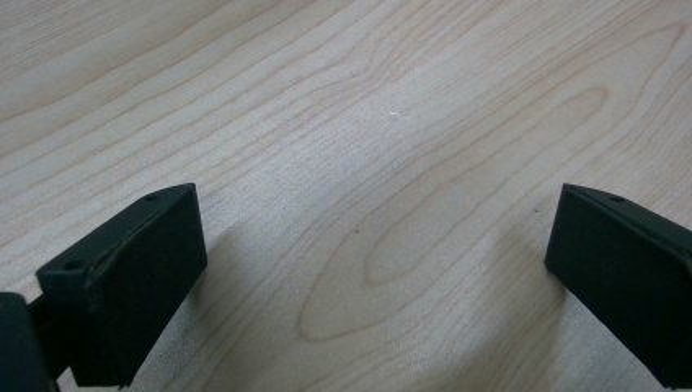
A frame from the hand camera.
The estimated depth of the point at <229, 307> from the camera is 87 mm.
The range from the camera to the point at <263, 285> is 89 mm.
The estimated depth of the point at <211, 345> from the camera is 83 mm.
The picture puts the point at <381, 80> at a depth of 117 mm.
